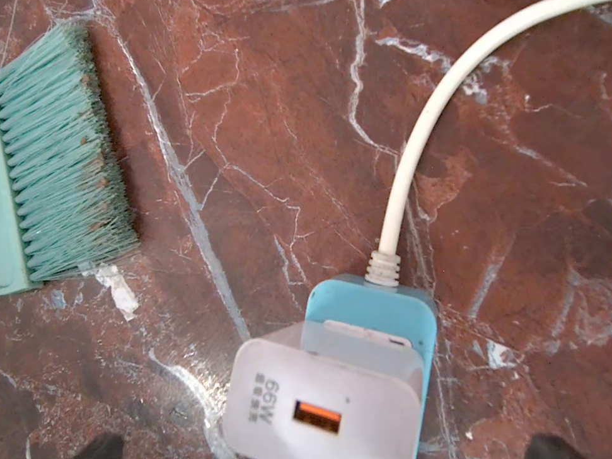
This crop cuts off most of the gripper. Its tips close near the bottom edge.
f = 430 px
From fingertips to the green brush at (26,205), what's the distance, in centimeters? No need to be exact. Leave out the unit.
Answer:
21
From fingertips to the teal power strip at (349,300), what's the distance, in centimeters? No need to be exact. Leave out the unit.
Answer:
7
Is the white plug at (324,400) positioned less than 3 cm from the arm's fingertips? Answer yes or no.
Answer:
yes
